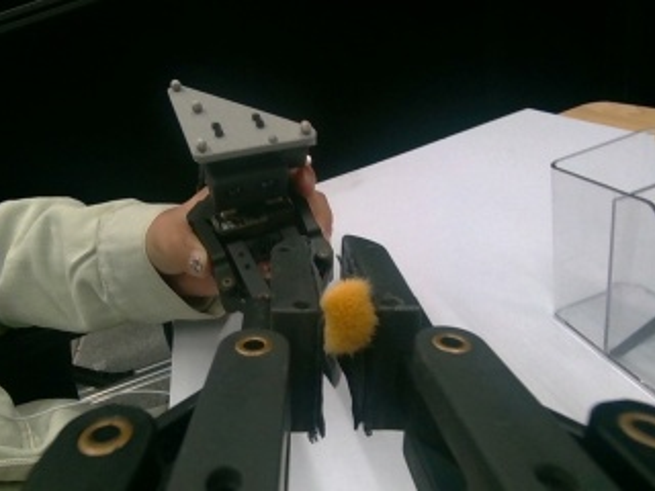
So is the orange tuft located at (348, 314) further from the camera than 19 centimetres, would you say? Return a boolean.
false
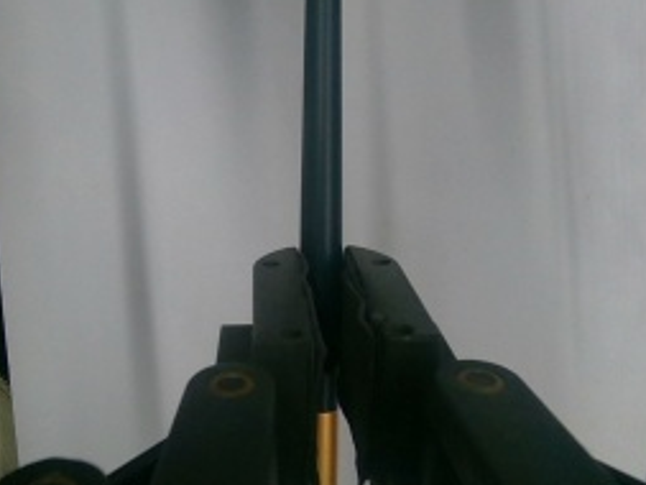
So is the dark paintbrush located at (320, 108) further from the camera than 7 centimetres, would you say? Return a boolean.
true
